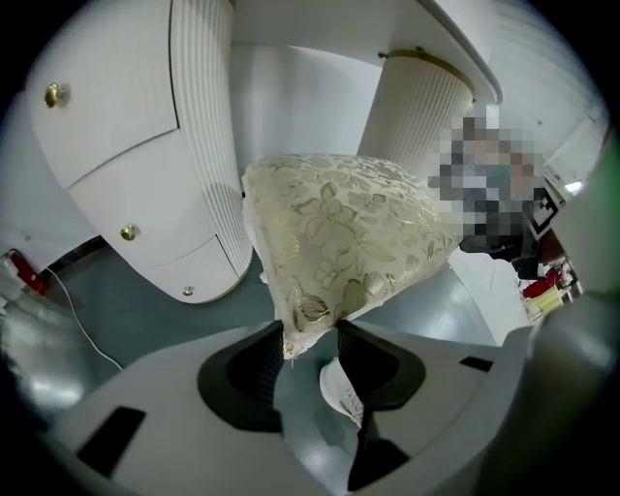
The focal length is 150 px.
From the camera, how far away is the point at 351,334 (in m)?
0.08

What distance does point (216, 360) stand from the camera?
0.05 metres

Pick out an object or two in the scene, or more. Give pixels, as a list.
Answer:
- seat (339, 233)
- ribbed cabinet (208, 145)
